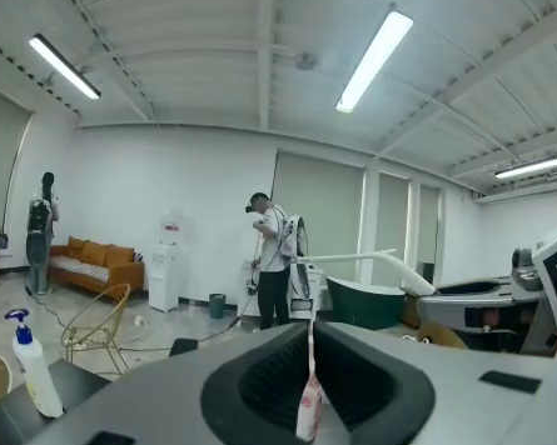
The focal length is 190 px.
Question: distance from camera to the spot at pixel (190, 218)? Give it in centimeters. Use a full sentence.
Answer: The spot at pixel (190, 218) is at a depth of 265.5 cm.

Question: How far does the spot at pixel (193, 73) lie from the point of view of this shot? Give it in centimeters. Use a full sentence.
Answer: From the lens, the spot at pixel (193, 73) is about 181.5 cm away.

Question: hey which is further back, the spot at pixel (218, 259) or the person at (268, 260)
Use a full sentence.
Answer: Looking at the spot at pixel (218, 259) and the person at (268, 260), the one further back is the spot at pixel (218, 259).

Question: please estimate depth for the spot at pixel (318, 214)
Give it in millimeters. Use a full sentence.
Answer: The z-distance from the camera to the spot at pixel (318, 214) is 2893 mm.

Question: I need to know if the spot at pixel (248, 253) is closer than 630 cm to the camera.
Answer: yes

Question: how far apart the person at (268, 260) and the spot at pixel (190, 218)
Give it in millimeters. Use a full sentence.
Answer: As the crow flies, the person at (268, 260) to the spot at pixel (190, 218) is 1481 mm.

